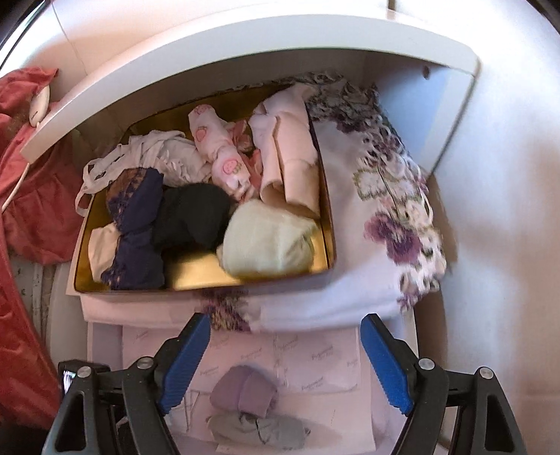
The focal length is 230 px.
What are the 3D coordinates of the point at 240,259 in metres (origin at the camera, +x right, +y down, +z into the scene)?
(-0.033, 0.026, 0.193)

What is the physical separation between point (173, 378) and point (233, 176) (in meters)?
0.205

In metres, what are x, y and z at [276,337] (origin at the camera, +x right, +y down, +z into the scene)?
(-0.005, 0.149, 0.292)

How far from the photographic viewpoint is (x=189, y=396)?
26.4 cm

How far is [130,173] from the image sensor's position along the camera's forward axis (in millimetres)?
235

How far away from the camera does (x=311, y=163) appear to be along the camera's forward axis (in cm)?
21.9

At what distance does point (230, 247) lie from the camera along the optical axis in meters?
0.197

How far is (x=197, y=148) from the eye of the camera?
0.272 metres

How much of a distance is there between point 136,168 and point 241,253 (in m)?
0.179

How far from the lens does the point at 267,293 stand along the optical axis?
0.216m

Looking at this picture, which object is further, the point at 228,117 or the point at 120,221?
the point at 228,117

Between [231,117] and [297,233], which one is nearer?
[297,233]

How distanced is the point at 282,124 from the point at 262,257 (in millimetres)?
146

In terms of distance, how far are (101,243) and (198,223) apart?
12.9 cm

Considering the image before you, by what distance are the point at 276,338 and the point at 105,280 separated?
23.0 cm

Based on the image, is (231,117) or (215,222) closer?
(215,222)

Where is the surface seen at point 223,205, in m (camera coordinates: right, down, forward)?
(-0.057, -0.023, 0.230)

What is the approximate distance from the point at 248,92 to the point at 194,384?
456 mm

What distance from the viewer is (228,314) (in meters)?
0.213

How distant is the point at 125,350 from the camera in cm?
29.7

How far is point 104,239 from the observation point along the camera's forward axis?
214 millimetres
